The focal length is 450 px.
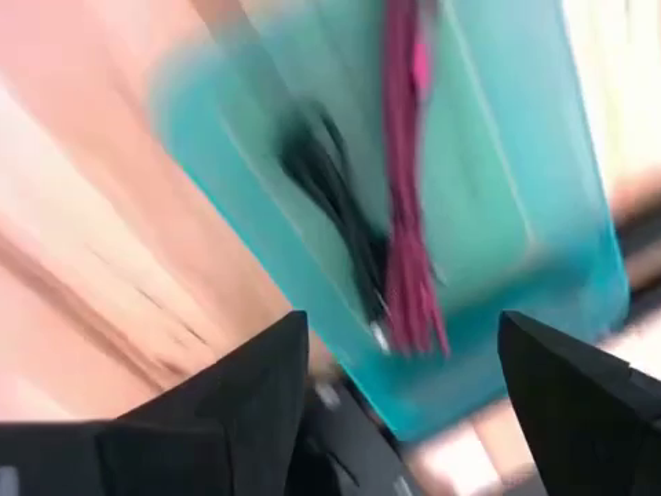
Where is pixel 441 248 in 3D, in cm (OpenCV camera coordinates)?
(6.1, 0.0, 24.2)

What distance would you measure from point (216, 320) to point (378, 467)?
0.134 metres

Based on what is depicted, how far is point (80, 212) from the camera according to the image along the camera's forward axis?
0.202m

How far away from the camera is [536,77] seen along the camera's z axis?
0.212 meters

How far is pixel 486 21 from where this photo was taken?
0.197 meters

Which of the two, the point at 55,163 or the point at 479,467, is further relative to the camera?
the point at 479,467

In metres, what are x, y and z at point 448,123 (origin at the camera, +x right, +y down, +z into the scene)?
(0.058, -0.061, 0.214)

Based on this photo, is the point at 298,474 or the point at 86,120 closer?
the point at 86,120

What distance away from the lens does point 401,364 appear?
26.7cm

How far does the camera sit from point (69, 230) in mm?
204

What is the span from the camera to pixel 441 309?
258 millimetres

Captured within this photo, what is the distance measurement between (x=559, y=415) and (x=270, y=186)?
6.39 inches

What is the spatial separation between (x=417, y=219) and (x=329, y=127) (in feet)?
0.203

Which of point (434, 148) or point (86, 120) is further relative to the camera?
point (434, 148)

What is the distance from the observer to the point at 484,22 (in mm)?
198

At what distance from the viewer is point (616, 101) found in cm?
22.4

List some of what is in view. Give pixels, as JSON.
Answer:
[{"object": "reddish-maroon cable", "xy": [405, 207]}, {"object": "black cable", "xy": [328, 179]}]

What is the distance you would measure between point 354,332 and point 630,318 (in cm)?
17.8
